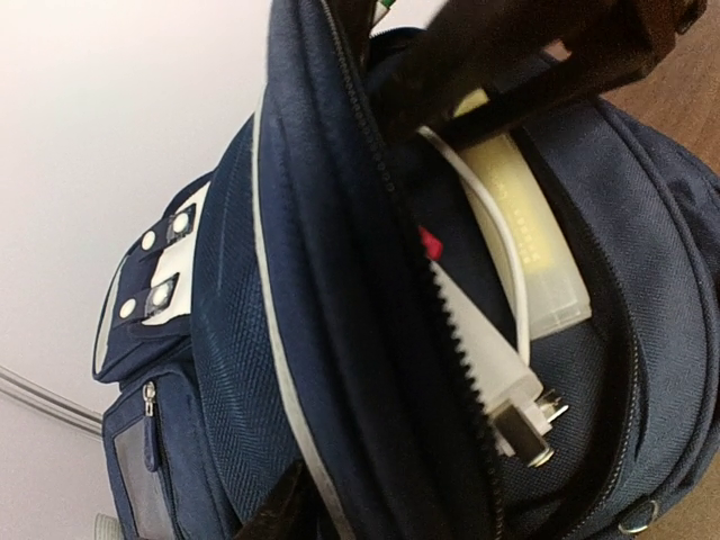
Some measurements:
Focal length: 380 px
What's the range from the camera to the spot at pixel column 675, row 93 in mm? Answer in a sentence. In camera coordinates, the spot at pixel column 675, row 93 has a depth of 225 millimeters.
Check: the translucent case located at column 540, row 249 nearer than 40 millimeters to camera? Write 1 for yes and 0 for no. 0
Estimate depth: the spot at pixel column 144, row 125. In mm, please. Answer in a sentence. From the viewpoint of this photo, the spot at pixel column 144, row 125 is 336 millimeters away.
Tell me the distance from the viewpoint to the spot at pixel column 542, row 244. In mm, please. Answer in a sentence. The range from the camera to the spot at pixel column 542, row 244 is 101 millimeters.
Give the 3D distance separating the spot at pixel column 75, row 384 and the translucent case located at column 540, row 249. In mm, please. Answer in a sentence. Between the spot at pixel column 75, row 384 and the translucent case located at column 540, row 249, the distance is 621 millimeters.
Looking at this photo, what's the depth of the spot at pixel column 674, row 351 in mm? Answer in a sentence. The image puts the spot at pixel column 674, row 351 at a depth of 85 millimeters.
In this picture, how far from the camera is the spot at pixel column 75, row 384 in mm? Answer in a sentence. The spot at pixel column 75, row 384 has a depth from the camera of 440 millimeters.
